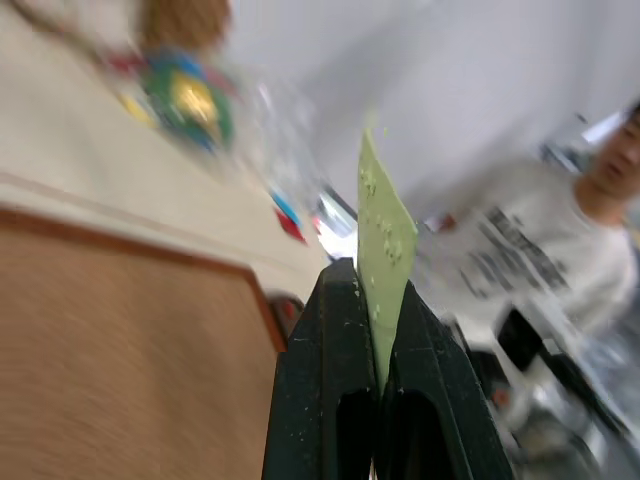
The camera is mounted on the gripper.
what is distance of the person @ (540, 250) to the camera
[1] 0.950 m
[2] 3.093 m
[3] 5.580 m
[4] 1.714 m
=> 1
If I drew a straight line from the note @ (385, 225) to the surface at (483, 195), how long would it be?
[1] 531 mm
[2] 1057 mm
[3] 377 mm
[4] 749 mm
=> 2
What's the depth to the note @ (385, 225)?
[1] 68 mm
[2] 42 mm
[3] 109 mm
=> 1
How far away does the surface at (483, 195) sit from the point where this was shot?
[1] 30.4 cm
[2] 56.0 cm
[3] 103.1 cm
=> 3
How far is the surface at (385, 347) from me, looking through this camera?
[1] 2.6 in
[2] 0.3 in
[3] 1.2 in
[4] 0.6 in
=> 1
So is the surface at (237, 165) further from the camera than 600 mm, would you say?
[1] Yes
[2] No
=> 2
